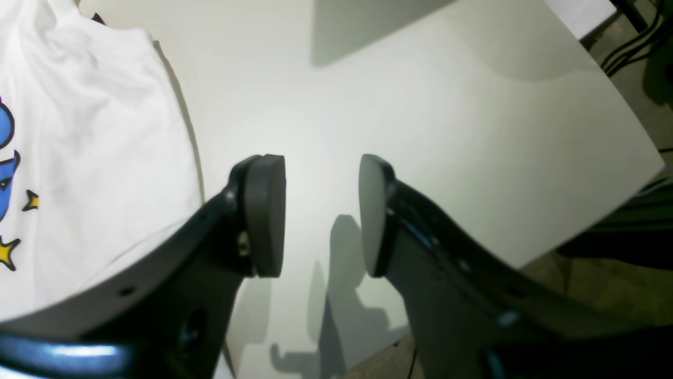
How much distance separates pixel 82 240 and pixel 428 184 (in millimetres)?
241

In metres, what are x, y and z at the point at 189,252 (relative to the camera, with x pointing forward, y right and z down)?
(0.065, -0.033, 0.014)

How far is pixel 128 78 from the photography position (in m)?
0.212

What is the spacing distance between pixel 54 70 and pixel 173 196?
0.139 meters

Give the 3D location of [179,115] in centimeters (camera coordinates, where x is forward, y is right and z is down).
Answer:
(20.8, -11.4, -5.4)

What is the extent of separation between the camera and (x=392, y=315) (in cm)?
18.2

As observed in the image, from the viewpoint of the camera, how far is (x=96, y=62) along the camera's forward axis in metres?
0.214

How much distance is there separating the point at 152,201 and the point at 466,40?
25.2cm

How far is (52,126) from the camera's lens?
21.0 centimetres

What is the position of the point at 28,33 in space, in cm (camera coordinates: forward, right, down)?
(22.1, -24.4, -12.3)

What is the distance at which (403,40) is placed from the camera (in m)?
0.209

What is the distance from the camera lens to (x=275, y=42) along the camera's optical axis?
213mm

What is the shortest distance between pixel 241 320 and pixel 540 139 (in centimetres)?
23.2

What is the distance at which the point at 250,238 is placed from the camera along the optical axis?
0.084 meters

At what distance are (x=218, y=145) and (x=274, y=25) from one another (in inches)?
3.89

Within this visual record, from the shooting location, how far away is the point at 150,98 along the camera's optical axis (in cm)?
21.1

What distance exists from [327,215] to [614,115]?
0.210 m

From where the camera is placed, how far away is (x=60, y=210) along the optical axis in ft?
0.661
